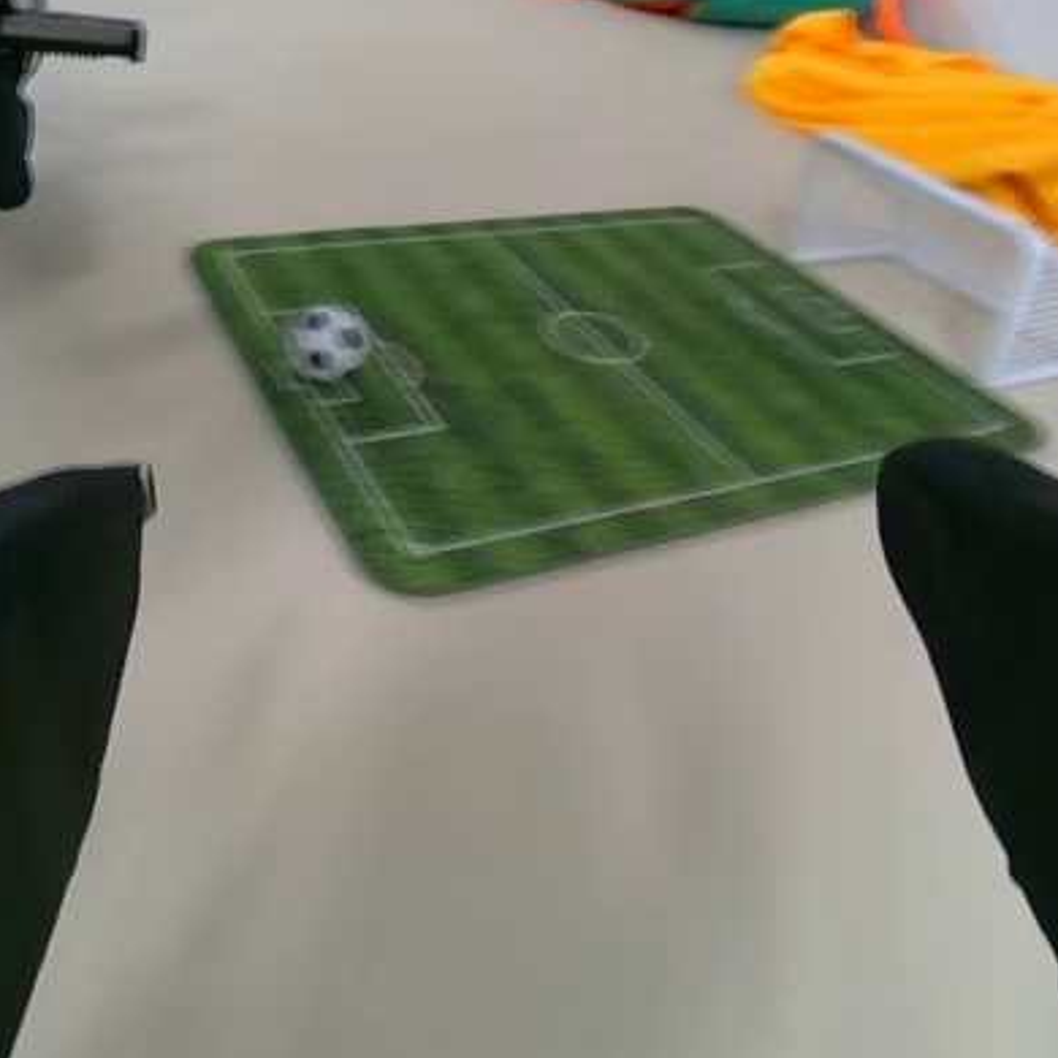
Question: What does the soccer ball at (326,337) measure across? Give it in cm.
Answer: 2.5 centimetres

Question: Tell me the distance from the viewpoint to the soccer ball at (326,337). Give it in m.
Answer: 0.324 metres

